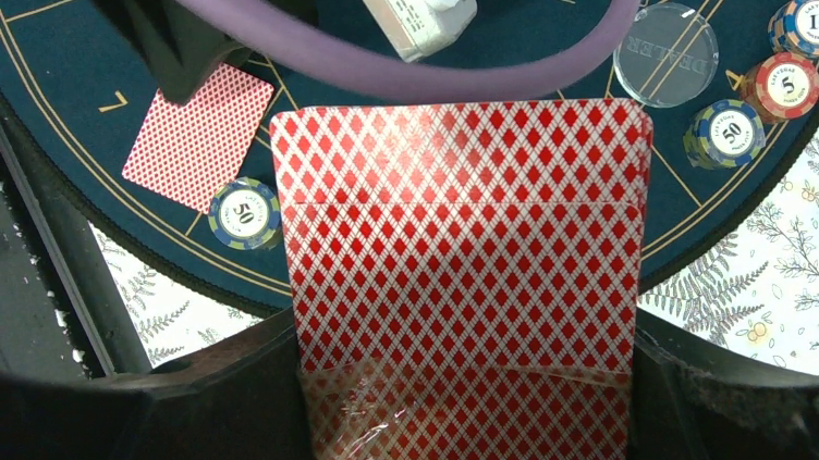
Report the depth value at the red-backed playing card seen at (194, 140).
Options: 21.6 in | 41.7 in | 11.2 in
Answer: 11.2 in
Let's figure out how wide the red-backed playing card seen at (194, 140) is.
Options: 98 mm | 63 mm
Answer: 63 mm
